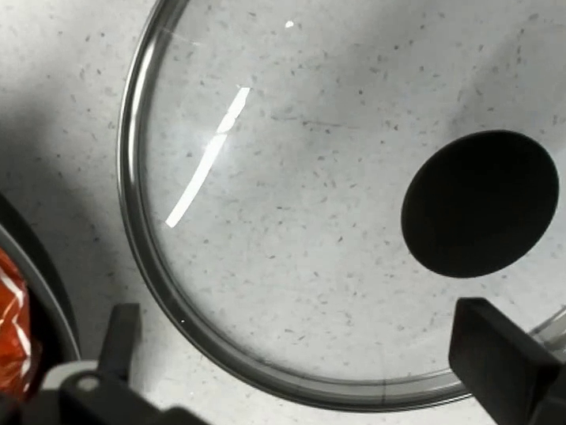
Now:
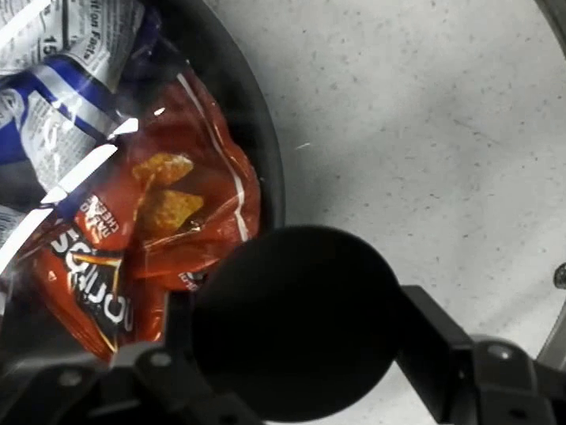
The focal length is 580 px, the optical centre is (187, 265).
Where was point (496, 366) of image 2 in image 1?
on the gripper
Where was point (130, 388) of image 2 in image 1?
on the gripper
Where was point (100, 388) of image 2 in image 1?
on the gripper
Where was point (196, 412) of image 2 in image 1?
on the gripper
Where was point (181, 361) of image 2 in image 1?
on the gripper
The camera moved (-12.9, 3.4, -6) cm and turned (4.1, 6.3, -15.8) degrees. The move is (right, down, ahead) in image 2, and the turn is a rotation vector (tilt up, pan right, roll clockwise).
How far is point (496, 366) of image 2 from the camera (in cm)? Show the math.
Match in image 1: it moves with the camera, so can't triangulate
Depth by eye ≈ 11.9 cm
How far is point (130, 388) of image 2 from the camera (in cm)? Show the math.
Match in image 1: it moves with the camera, so can't triangulate
Depth by eye ≈ 12.1 cm
